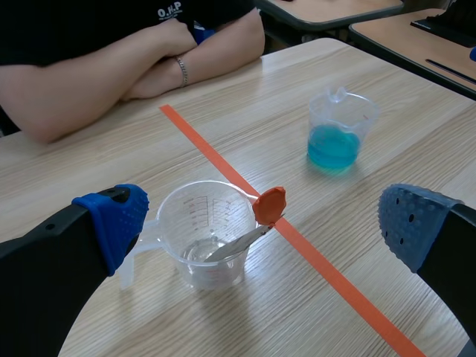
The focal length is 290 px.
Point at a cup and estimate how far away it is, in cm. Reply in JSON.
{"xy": [341, 126], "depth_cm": 37.8}
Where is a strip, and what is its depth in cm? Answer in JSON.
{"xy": [361, 304], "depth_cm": 30.7}
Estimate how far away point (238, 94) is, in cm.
57.2
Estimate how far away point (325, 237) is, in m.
0.360
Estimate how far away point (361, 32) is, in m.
0.824
